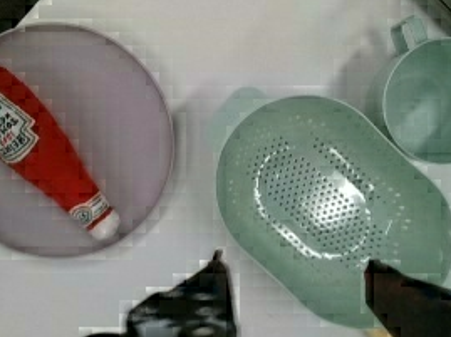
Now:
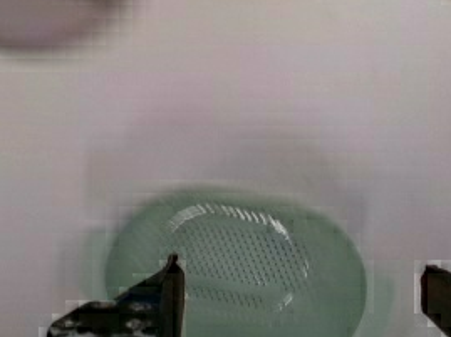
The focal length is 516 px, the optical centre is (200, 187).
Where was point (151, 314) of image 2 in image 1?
on the gripper
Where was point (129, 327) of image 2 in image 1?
on the gripper
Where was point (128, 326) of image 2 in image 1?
on the gripper
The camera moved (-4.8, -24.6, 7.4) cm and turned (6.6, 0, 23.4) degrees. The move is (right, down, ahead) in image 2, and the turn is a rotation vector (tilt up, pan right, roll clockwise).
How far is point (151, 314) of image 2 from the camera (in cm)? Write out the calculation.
Same point in image 1: it moves with the camera, so can't triangulate
Estimated depth ≈ 12.2 cm
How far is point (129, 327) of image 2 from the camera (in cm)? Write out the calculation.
Same point in image 1: it moves with the camera, so can't triangulate
Estimated depth ≈ 11.6 cm
